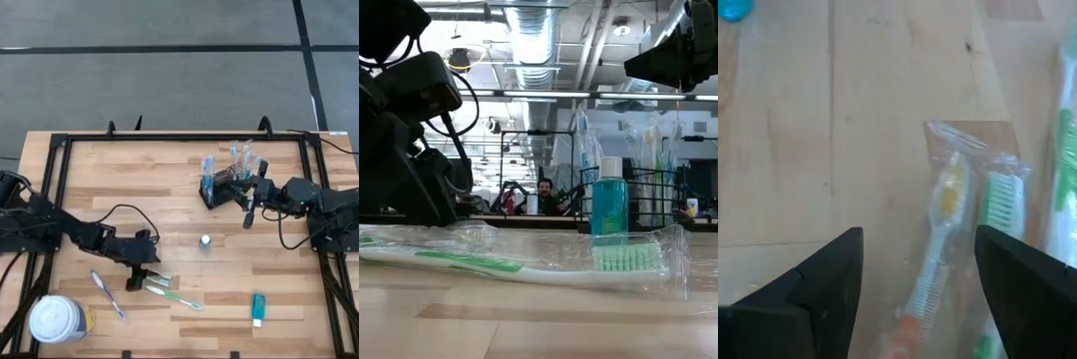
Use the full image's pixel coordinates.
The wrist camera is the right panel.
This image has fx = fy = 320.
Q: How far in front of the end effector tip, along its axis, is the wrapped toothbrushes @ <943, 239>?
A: Looks like 0.8 inches.
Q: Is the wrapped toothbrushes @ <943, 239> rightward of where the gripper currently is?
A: Yes
